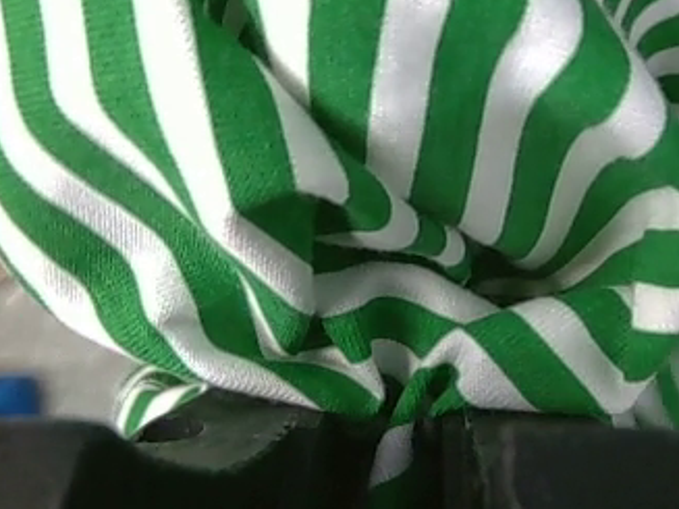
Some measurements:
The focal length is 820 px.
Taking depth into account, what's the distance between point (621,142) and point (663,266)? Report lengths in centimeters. Approx. 1.5 cm.
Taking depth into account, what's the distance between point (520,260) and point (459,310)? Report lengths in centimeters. Approx. 1.0 cm.
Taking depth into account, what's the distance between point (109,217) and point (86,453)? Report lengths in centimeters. Approx. 5.5 cm.
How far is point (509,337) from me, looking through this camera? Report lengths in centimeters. Approx. 8.4 cm.
